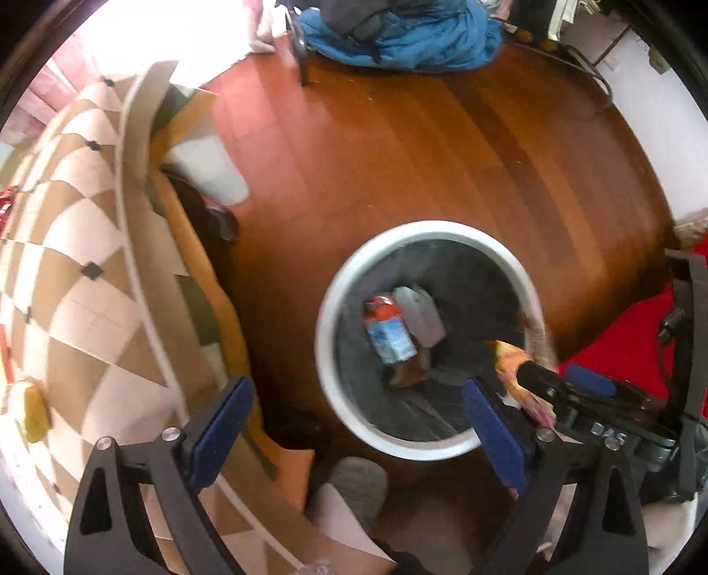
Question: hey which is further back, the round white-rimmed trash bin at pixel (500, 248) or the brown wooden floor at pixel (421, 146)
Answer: The brown wooden floor.

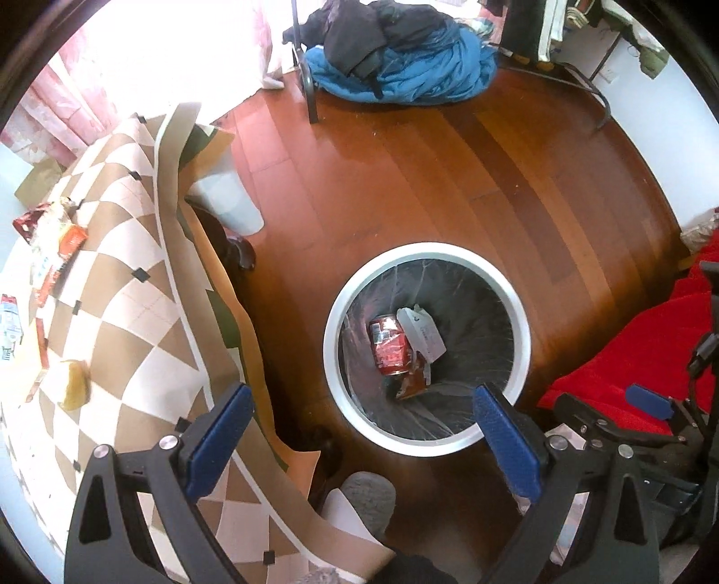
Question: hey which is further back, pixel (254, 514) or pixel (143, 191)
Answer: Pixel (143, 191).

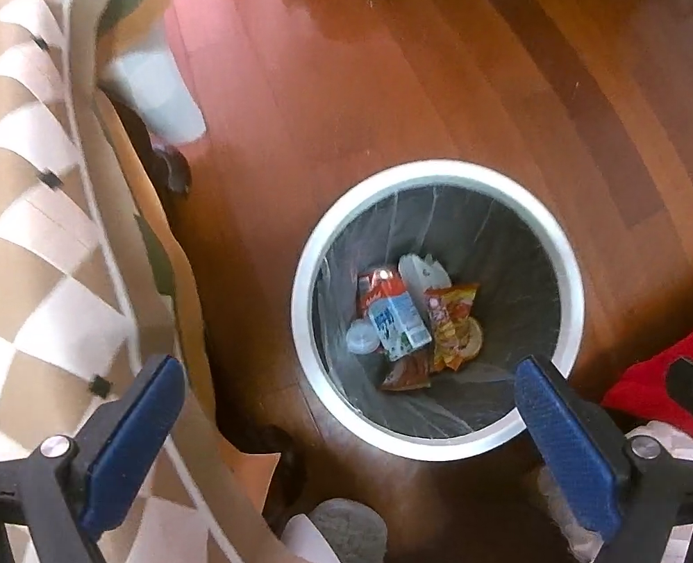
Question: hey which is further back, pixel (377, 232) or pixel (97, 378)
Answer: Pixel (377, 232).

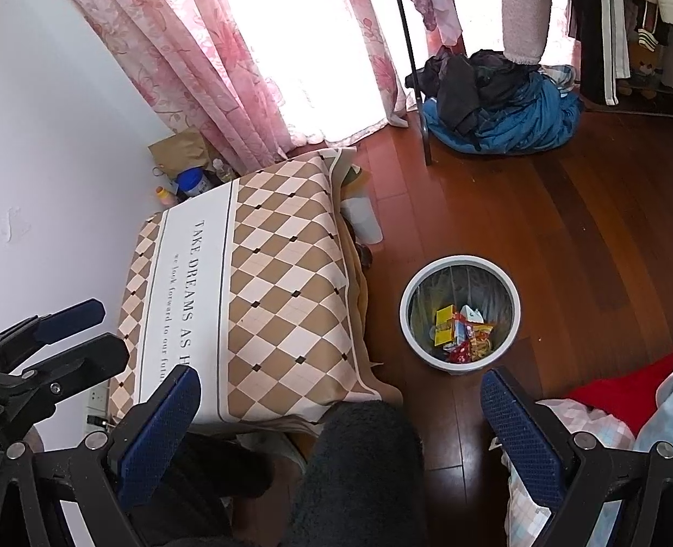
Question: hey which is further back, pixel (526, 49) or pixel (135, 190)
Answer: Pixel (135, 190).

